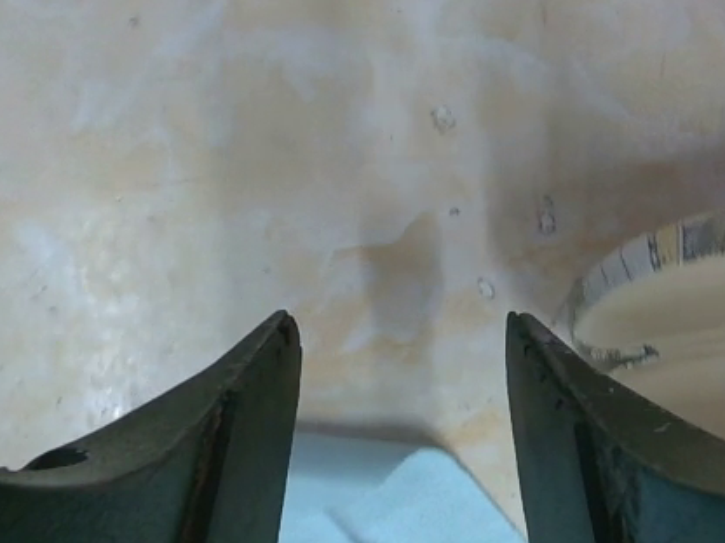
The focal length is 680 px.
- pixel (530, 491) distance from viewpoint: 12.0 cm
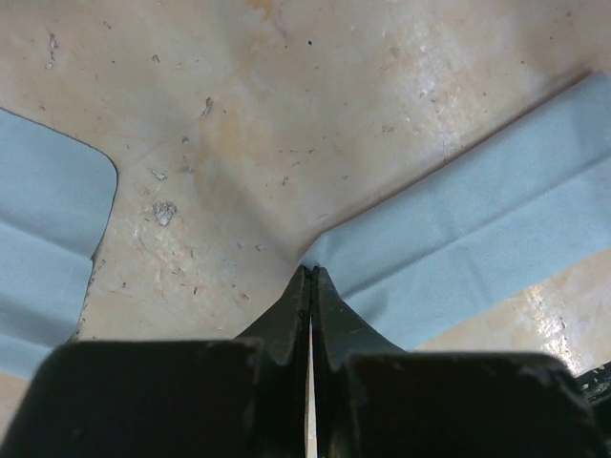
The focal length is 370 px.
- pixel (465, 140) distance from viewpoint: 13.8 cm
